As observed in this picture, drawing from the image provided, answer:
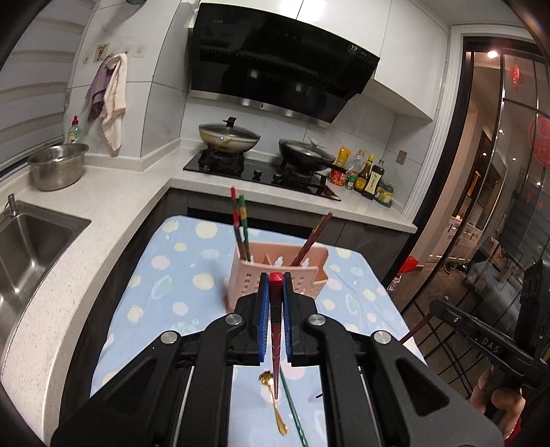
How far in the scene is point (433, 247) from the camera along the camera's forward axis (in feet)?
7.069

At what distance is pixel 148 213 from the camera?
54.3 cm

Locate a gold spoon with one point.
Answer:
[275,406]

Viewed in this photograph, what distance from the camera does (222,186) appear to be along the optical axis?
2.578 feet

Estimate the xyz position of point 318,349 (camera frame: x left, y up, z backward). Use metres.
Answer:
(-0.015, -0.044, -0.064)

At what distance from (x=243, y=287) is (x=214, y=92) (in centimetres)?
113.9

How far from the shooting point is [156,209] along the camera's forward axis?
645 millimetres

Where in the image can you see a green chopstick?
[292, 406]

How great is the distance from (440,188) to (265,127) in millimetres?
1181

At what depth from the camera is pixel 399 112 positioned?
47.18 inches

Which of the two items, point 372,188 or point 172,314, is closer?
point 172,314

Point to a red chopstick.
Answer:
(276,330)

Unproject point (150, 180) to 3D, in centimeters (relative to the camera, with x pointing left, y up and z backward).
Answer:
(45.1, 15.5, -65.6)

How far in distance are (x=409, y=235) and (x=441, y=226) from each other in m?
1.438

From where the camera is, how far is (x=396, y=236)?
1086 millimetres

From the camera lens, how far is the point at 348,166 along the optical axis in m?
1.403

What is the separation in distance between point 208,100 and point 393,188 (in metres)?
1.310

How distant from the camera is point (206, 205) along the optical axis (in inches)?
32.42

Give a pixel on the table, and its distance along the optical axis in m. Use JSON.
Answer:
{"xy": [155, 275], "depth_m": 0.393}

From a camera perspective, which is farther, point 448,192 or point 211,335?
point 448,192

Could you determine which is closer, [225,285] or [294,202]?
[225,285]
